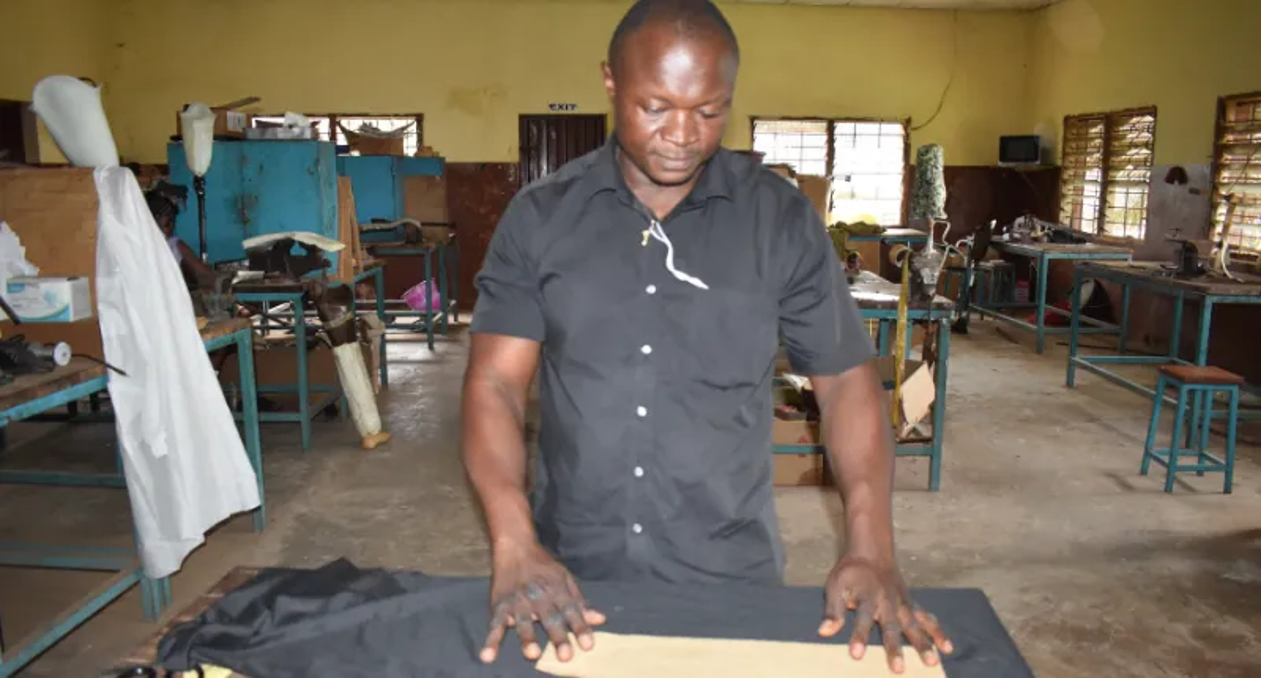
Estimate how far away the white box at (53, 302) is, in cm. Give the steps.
Edge pixels: (3, 298), (91, 298)
Physical size ≈ 25.2 cm
Apparent size = 91 - 3 = 88 px
Focal length ≈ 900 px
Distance from the camera = focal length × physical size / apparent size = 900 × 25.2 / 88 = 257.7 cm
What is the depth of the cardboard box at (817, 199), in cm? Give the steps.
Edge pixels: (797, 174), (827, 219)
Physical size ≈ 34.5 cm
Apparent size = √((827 - 797)² + (219 - 174)²) = 54 px
Distance from the camera = focal length × physical size / apparent size = 900 × 34.5 / 54 = 575.0 cm
